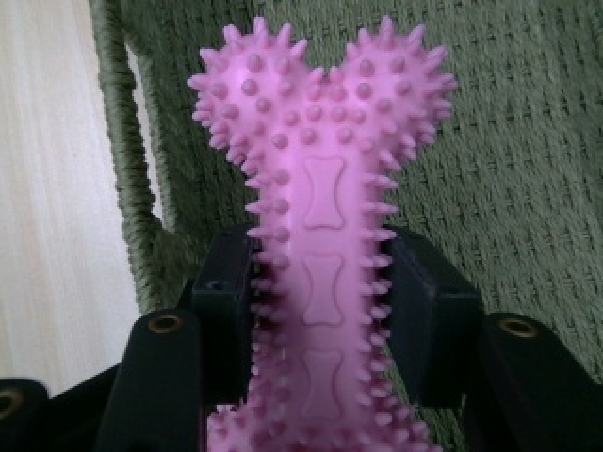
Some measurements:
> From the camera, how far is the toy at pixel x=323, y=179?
7.3 centimeters
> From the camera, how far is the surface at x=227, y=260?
8.0 centimeters
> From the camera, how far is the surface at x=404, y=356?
8.2 centimeters
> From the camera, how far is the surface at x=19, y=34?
25.2 centimeters
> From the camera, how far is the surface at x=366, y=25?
25.0 centimeters
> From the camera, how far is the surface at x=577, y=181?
24.7 centimeters
